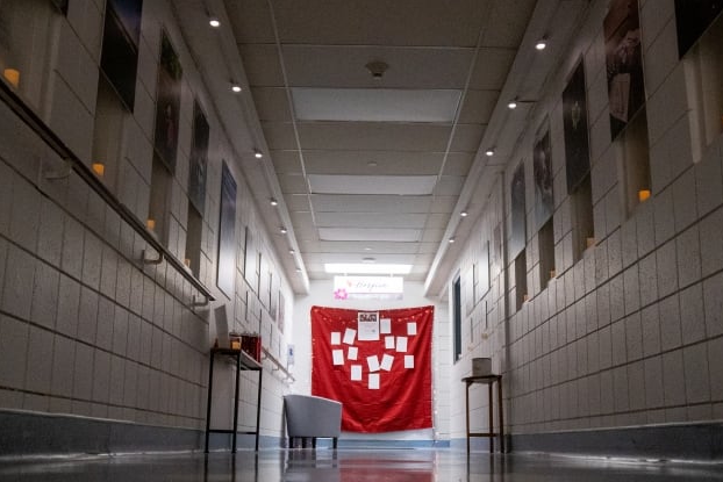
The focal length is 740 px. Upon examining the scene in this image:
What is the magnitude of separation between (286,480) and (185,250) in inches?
177

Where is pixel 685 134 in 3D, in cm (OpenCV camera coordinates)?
(172, -57, 393)

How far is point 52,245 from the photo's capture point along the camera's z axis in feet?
11.4

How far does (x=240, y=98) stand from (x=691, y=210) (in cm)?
452

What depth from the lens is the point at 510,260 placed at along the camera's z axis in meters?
8.45

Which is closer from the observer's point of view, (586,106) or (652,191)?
(652,191)

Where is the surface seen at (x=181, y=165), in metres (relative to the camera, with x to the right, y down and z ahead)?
(-1.47, -0.62, 6.11)

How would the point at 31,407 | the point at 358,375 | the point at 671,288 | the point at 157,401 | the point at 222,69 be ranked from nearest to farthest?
the point at 31,407
the point at 671,288
the point at 157,401
the point at 222,69
the point at 358,375

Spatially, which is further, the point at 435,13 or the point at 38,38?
the point at 435,13

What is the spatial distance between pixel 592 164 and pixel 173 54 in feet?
10.9

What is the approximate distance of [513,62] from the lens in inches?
255

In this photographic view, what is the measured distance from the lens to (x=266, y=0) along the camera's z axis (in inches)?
222

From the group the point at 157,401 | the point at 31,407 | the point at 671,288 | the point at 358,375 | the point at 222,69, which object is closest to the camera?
the point at 31,407

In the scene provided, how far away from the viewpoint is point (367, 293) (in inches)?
571

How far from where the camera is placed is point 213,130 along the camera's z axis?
7357mm

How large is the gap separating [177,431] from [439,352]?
990 cm

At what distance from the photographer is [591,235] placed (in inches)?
227

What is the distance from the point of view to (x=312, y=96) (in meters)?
7.26

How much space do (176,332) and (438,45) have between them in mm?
3206

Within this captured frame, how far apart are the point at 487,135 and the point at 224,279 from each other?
3.18m

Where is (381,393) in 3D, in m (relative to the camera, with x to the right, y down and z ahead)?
(0.42, 3.11, 15.16)

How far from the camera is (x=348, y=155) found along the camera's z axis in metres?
8.73

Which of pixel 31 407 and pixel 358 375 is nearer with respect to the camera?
pixel 31 407
